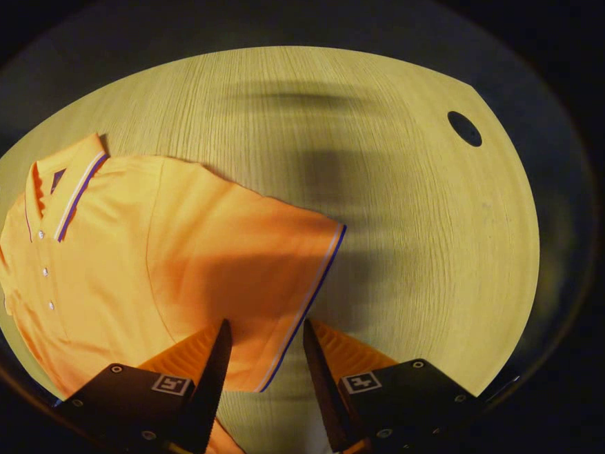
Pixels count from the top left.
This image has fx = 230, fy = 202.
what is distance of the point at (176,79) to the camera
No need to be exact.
About 0.16 m
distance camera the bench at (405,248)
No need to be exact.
About 0.15 m
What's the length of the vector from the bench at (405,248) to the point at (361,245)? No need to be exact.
About 0.04 m
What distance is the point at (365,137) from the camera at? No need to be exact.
About 0.16 m
